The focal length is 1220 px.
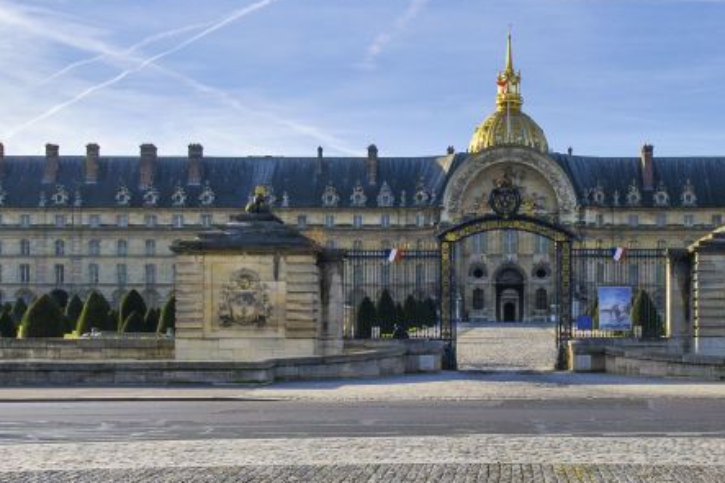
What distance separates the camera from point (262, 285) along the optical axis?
973 inches

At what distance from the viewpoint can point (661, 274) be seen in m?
71.5

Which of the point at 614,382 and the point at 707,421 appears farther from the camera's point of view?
the point at 614,382

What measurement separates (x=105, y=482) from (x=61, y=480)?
375 mm

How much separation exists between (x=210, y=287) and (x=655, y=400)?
399 inches

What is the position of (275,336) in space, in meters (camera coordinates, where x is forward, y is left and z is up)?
(24.74, 1.70, -1.89)

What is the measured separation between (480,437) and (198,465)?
3.45 m

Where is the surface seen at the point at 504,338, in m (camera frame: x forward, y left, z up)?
(49.00, -5.74, -3.90)

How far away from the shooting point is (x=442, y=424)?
1489 centimetres

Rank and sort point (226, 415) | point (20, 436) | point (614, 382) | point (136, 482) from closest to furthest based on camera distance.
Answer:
point (136, 482), point (20, 436), point (226, 415), point (614, 382)

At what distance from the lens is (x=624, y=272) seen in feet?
249

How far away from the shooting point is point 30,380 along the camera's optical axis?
21398mm

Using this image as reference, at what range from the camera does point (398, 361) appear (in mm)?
25386

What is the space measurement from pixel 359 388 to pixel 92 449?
345 inches

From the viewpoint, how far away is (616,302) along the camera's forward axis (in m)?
39.2

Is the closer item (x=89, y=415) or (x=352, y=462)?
(x=352, y=462)

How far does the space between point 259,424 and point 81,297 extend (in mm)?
68583

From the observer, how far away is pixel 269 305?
81.2ft

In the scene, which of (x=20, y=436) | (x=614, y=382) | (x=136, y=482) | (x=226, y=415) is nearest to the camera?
(x=136, y=482)

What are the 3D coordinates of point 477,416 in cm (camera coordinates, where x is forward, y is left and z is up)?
(1592, -150, -228)

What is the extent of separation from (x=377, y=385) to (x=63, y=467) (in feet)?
36.3

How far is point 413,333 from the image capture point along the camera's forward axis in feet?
162

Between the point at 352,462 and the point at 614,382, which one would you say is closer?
the point at 352,462
